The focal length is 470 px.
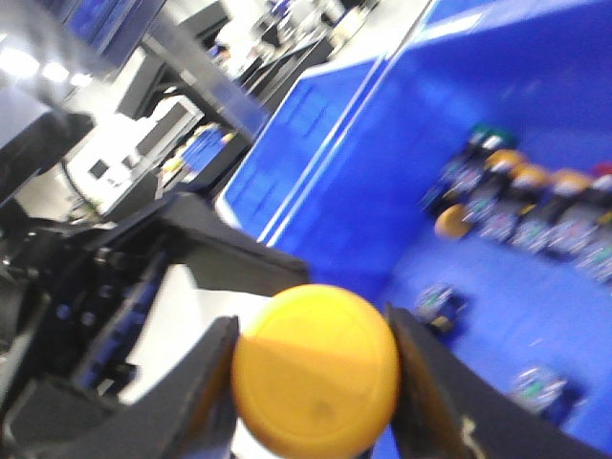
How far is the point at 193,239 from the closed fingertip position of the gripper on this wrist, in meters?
0.112

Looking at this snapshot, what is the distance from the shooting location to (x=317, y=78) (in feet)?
2.883

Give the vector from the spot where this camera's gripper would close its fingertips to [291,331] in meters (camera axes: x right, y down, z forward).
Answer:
(-0.005, -0.008, -0.017)

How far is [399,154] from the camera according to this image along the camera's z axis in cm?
57.5

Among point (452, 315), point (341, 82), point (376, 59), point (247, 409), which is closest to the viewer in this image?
point (247, 409)

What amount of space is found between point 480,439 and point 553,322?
38.2 cm

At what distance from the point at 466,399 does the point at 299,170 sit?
936 millimetres

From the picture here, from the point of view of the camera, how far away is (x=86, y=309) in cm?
20.0

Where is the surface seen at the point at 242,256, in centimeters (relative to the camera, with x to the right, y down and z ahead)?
(-2.7, 1.7, 21.0)

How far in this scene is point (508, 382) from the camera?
1.297 ft

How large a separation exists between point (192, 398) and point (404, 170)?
1.741ft

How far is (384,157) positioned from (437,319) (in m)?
0.205

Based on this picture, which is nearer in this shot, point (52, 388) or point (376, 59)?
point (52, 388)

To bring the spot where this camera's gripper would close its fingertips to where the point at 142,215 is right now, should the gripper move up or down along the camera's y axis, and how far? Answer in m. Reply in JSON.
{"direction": "up", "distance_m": 0.033}

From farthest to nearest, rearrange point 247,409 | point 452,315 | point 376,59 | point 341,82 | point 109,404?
point 341,82
point 376,59
point 452,315
point 109,404
point 247,409

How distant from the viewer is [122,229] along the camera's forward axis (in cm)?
21.5

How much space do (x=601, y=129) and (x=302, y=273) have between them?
0.376m

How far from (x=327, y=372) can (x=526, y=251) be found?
1.364ft

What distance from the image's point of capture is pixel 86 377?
19.3cm

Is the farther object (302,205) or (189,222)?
(302,205)

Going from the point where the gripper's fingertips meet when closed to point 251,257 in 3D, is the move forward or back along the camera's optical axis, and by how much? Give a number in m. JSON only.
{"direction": "forward", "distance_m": 0.093}

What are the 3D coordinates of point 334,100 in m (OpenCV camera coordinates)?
(0.061, -0.230, 0.920)

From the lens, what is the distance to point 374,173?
1.875 feet

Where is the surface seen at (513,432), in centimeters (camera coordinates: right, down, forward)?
(2.9, 2.9, 6.5)

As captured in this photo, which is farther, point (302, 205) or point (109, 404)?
point (302, 205)

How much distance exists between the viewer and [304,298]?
0.345 ft

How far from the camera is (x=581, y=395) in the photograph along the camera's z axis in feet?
1.112
